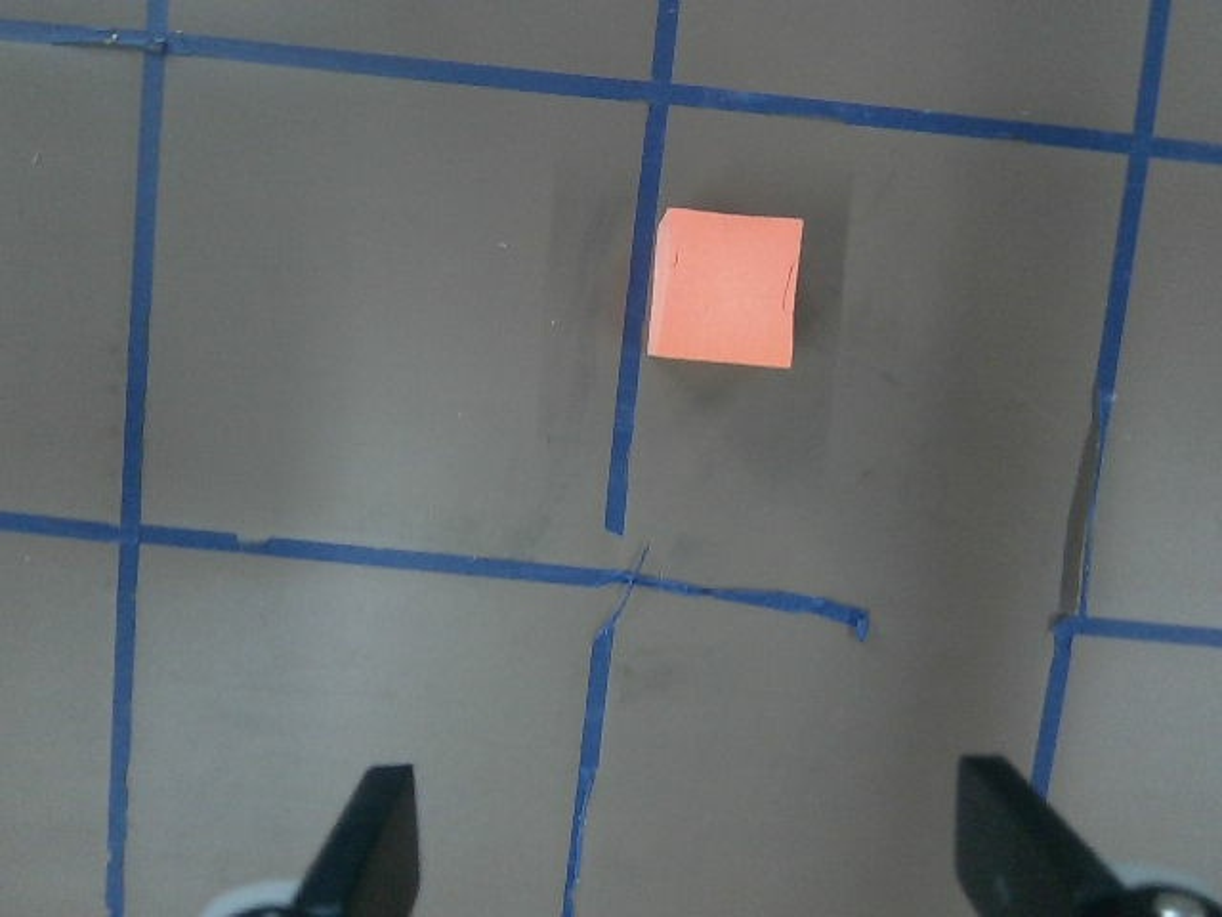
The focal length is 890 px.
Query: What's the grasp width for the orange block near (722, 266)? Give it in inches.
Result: ~2.4 inches
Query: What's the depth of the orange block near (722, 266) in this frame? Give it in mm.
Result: ~379 millimeters
